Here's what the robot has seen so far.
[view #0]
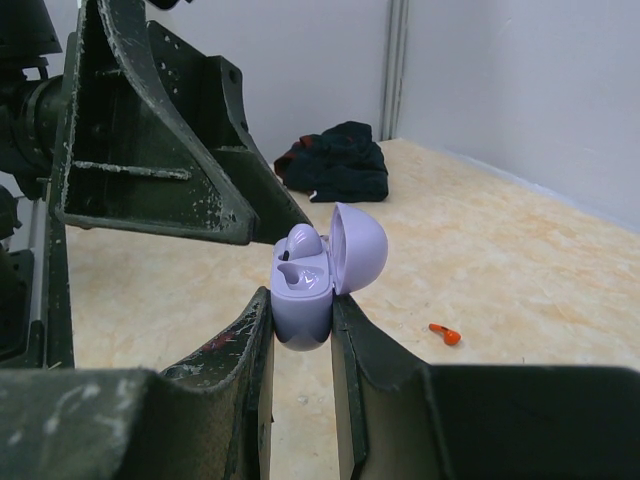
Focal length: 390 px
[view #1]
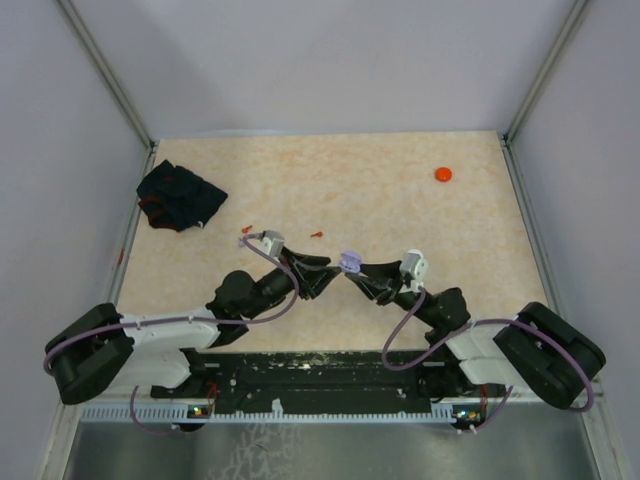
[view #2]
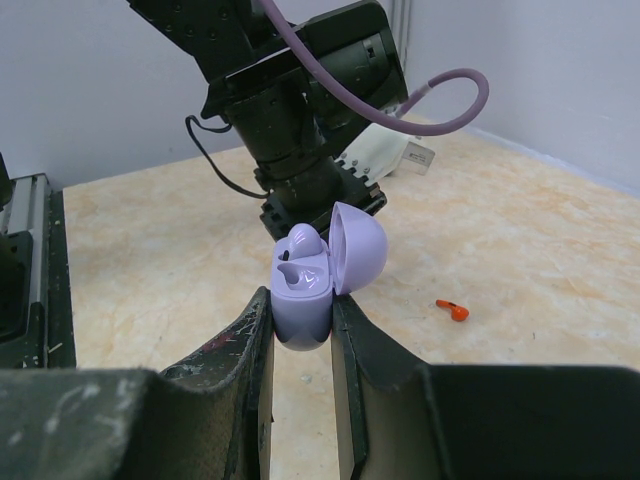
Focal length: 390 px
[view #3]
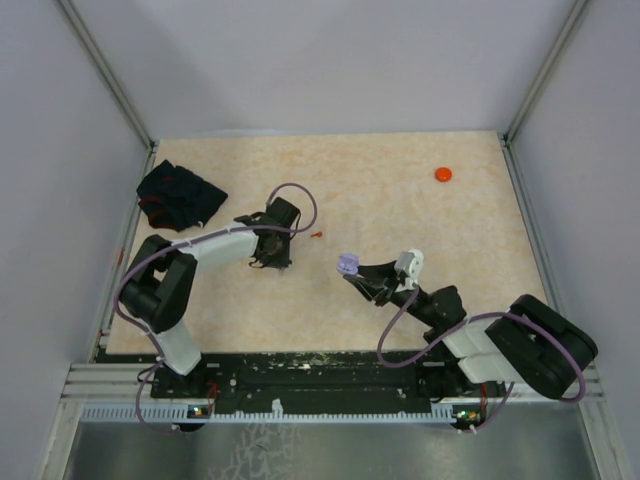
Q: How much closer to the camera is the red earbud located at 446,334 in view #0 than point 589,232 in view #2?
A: 4.0 inches.
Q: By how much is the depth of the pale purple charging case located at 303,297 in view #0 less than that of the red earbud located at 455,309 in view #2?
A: 9.6 inches.
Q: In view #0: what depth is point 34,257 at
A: Roughly 19.8 inches.
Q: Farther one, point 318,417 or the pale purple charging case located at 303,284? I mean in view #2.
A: Point 318,417.
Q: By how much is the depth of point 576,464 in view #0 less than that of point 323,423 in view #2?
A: 10.1 inches.
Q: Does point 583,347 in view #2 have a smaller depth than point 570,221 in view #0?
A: Yes.
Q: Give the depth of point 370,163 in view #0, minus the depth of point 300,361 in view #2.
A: 13.9 inches.
